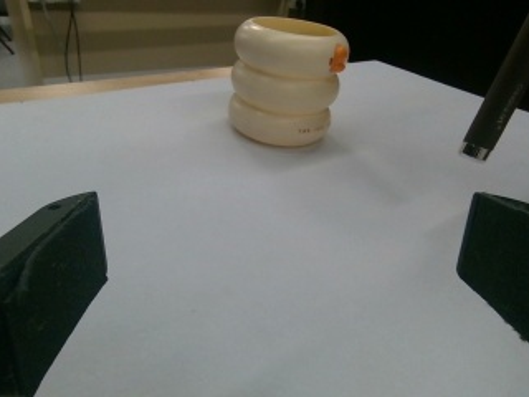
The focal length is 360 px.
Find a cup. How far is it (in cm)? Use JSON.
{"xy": [293, 52], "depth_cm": 28.6}
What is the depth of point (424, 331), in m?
0.188
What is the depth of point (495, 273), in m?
0.083
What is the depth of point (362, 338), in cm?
18.0
